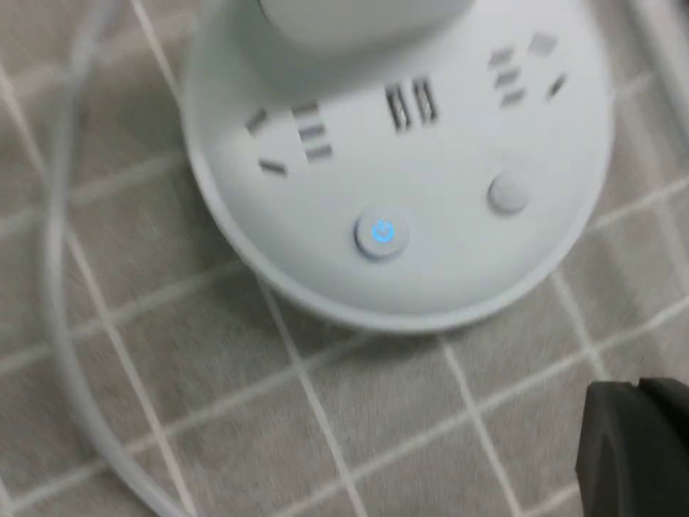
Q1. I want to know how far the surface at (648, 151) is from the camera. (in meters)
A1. The depth is 0.227 metres.

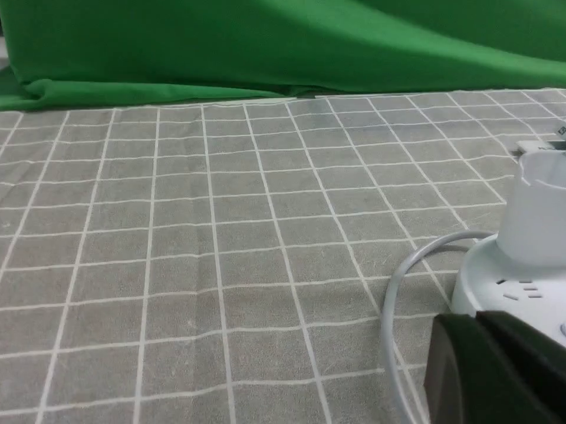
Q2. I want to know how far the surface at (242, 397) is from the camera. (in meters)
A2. The depth is 0.275 metres.

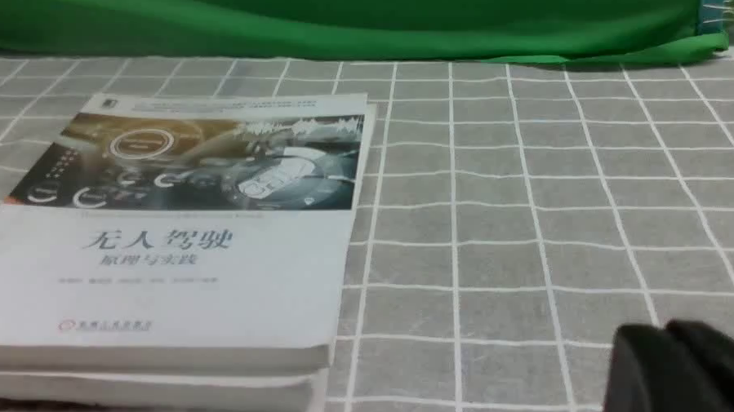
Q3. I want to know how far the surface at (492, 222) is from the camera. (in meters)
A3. The depth is 0.424 metres.

